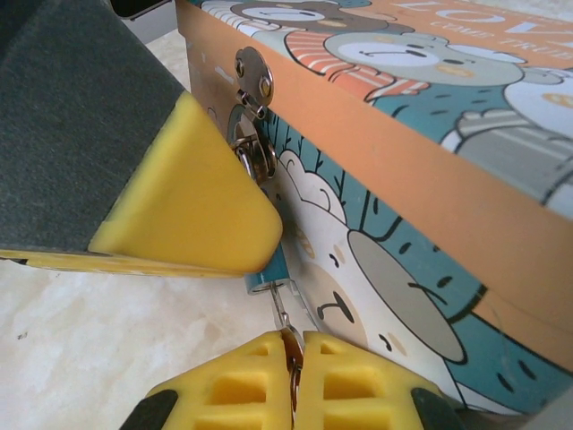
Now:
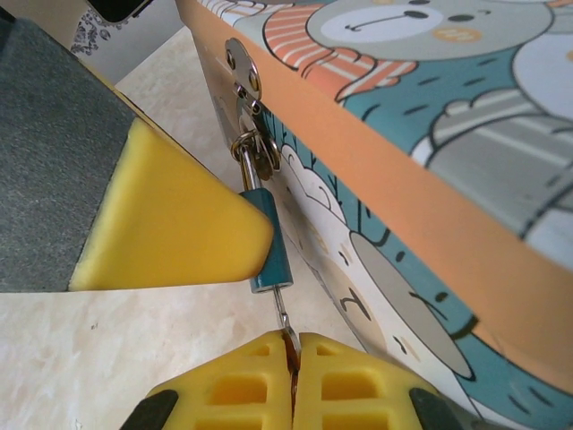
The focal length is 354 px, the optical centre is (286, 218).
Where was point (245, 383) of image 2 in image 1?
moved
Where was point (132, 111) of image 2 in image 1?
moved
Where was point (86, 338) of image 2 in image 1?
[10, 349]
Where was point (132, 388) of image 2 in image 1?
[75, 401]
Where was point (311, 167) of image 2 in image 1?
moved
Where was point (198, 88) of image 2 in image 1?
hidden
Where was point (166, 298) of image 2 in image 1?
[121, 302]
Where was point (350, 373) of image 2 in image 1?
moved
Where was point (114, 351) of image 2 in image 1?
[50, 362]
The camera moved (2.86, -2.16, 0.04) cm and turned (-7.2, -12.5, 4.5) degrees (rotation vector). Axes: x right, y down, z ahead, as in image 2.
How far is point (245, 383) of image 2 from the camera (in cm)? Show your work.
Match in image 1: it moved, so can't triangulate
Depth by eye ≈ 7.2 cm
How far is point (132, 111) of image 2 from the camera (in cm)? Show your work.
Match in image 1: it moved, so can't triangulate
Depth by eye ≈ 6.8 cm
